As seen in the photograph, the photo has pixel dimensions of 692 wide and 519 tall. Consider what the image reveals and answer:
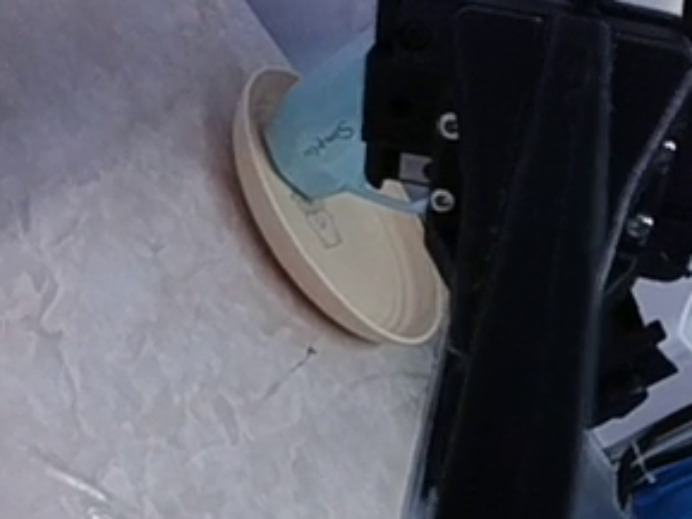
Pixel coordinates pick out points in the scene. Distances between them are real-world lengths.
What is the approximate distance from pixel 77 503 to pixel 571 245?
0.24m

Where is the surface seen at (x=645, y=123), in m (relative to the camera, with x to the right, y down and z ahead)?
(0.060, -0.028, 0.163)

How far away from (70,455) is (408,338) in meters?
0.28

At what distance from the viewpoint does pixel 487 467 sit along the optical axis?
69mm

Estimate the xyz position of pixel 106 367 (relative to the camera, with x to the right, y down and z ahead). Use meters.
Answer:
(-0.095, 0.042, 0.323)

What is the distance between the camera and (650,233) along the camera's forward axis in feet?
0.68

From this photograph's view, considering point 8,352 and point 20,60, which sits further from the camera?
point 20,60

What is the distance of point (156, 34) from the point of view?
488 millimetres

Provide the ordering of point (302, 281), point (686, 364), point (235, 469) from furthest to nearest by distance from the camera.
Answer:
point (686, 364), point (302, 281), point (235, 469)

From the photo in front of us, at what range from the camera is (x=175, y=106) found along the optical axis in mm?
467

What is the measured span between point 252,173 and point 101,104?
0.09 m

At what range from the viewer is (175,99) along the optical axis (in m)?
0.47

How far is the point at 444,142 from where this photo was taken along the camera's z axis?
21.3 cm

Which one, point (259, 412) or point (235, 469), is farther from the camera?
point (259, 412)

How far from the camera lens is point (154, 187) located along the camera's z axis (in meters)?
0.41

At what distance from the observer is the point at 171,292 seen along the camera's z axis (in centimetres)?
38.3

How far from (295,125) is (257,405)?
0.608 feet

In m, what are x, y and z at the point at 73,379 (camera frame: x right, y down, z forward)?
(-0.103, 0.044, 0.305)

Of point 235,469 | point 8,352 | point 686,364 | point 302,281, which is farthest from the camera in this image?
point 686,364

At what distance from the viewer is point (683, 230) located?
20.5 cm

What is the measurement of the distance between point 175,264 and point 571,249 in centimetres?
32.4

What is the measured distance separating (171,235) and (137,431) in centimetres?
11.6

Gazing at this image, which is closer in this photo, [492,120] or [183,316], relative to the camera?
[492,120]
